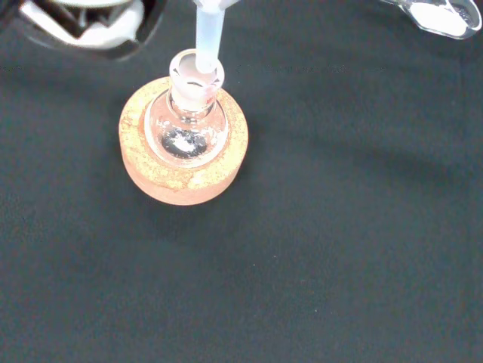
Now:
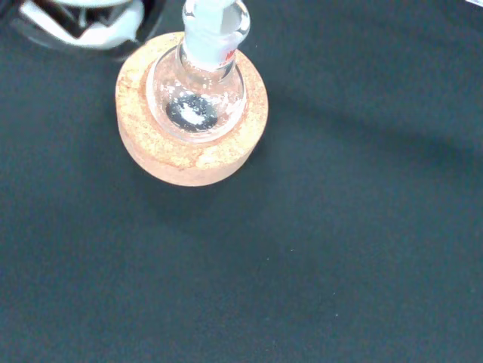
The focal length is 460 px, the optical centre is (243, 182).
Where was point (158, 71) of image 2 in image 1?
[153, 111]
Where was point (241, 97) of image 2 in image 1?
[222, 129]
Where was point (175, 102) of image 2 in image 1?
[168, 136]
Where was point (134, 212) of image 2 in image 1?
[137, 229]
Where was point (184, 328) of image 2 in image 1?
[183, 327]
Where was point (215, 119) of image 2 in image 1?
[204, 147]
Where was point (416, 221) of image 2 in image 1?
[384, 226]
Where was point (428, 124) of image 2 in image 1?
[393, 141]
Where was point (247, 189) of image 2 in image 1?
[234, 205]
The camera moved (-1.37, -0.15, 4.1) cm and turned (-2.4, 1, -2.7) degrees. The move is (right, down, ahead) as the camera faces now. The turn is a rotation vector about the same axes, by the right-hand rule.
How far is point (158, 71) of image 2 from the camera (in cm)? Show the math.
In image 1: (153, 111)
Lens distortion: small
With the camera's turn undone = (153, 111) rotated by (2.4, -1, 2.7) degrees = (148, 86)
Disparity in y = 86 − 71 = 15 px
Pixels from centre = 86 − 182 = -96 px
Depth = (focal length × move down − pixels from centre × move ahead) / disparity = (460 × (-0.15) − (-96) × 4.1) / 15 = (-69 − (-393.6)) / 15 = 324.6 / 15 = 21.6 cm
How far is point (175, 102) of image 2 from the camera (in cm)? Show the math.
In image 1: (168, 136)
Lens distortion: small
With the camera's turn undone = (168, 136) rotated by (2.4, -1, 2.7) degrees = (162, 113)
Disparity in x = 162 − 175 = -13 px
Pixels from centre = 162 − 243 = -81 px
Depth = (focal length × move right − pixels from centre × move ahead) / disparity = (460 × (-1.37) − (-81) × 4.1) / (-13) = (-630.2 − (-332.1)) / (-13) = -298.1 / (-13) = 22.9 cm
